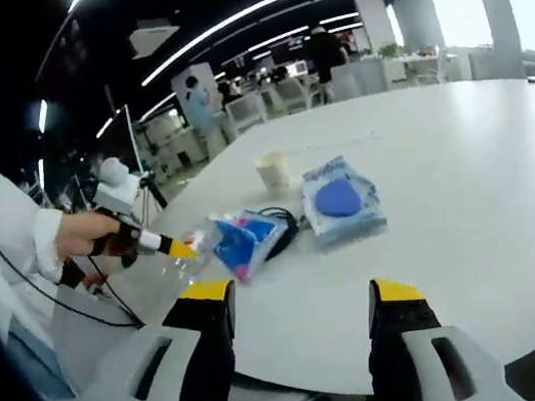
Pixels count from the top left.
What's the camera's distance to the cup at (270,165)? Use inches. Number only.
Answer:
16.7
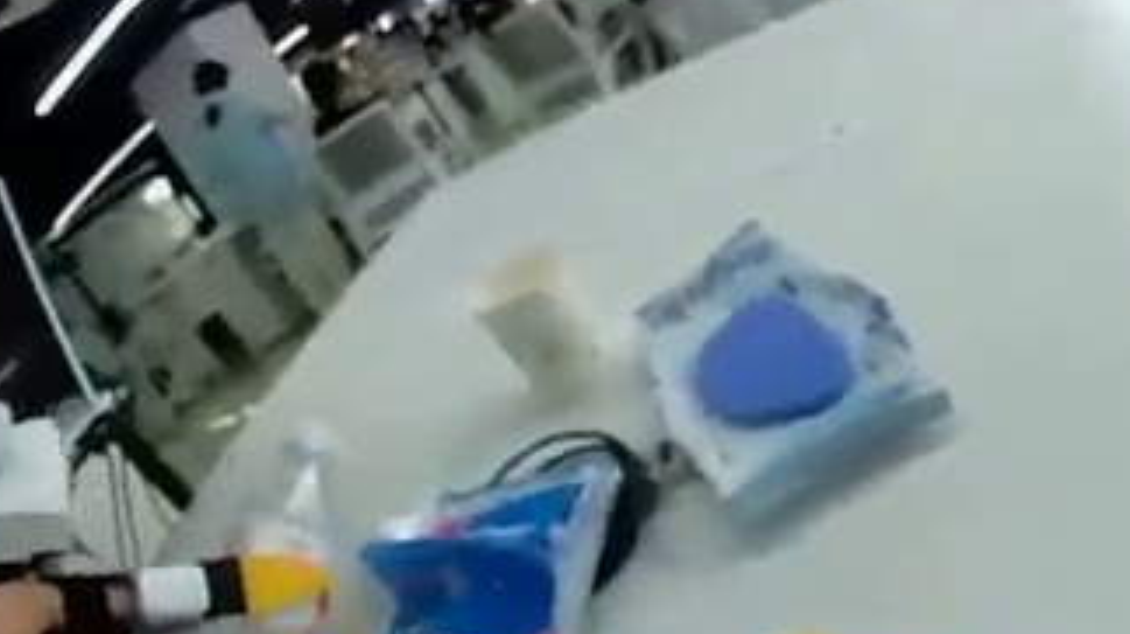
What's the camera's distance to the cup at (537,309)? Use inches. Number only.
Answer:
17.0
